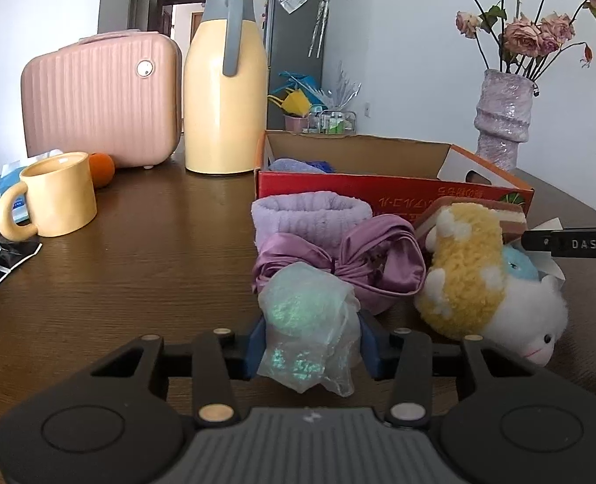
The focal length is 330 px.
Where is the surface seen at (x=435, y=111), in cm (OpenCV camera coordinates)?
(57.2, -54.9, 121.3)

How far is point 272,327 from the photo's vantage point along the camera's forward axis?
0.13 m

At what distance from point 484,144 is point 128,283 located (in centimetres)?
72.3

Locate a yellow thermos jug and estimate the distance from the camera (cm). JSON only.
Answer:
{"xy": [226, 82], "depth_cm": 43.0}

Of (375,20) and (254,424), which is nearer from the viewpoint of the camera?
(254,424)

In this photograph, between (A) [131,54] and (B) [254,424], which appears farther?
(A) [131,54]

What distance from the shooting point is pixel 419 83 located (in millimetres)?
1307

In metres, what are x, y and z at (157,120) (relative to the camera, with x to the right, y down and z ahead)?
(-0.232, -0.197, 0.476)

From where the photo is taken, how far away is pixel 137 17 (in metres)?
2.79

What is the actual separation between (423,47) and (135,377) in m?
1.58

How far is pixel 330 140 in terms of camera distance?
0.50 meters

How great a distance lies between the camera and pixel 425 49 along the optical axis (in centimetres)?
120.6

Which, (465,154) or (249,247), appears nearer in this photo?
(249,247)

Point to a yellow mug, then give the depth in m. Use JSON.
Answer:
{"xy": [59, 193], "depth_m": 0.292}

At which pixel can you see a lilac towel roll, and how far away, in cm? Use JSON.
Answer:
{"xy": [311, 212], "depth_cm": 26.3}

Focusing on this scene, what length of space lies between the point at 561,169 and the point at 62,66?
1097 millimetres

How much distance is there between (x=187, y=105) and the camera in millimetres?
463

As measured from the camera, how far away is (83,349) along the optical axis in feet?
0.59

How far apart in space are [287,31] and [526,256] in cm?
305.2

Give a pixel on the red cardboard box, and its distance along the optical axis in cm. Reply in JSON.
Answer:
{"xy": [386, 190], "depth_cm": 30.4}

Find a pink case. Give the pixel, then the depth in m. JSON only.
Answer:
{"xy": [101, 101], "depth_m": 0.431}

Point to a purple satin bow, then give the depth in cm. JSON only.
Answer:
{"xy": [342, 265], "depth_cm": 22.6}

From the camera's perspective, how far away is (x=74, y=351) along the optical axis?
0.585ft
